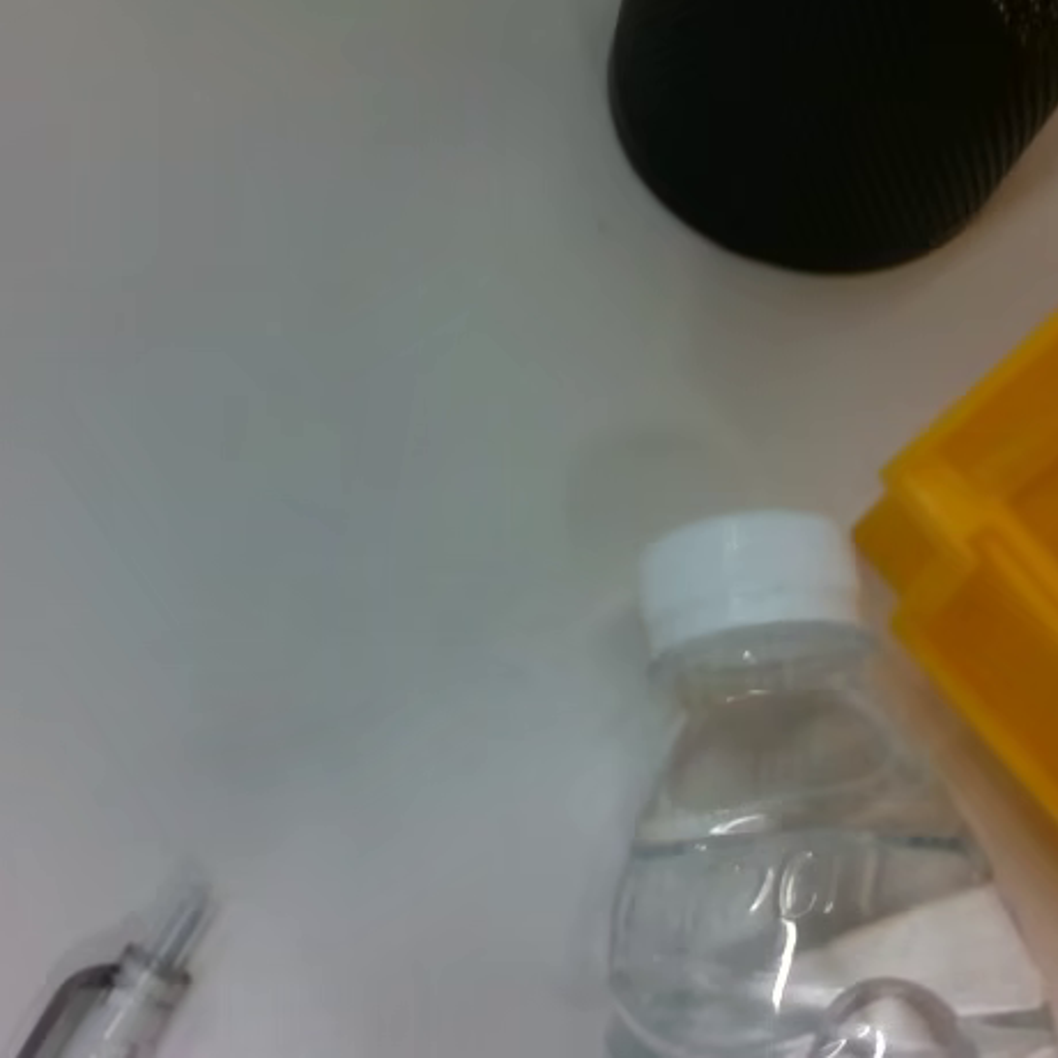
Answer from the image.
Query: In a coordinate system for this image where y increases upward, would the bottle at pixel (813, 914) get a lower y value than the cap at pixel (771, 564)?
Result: yes
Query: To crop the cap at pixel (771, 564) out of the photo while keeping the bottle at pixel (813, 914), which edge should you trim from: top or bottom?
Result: top
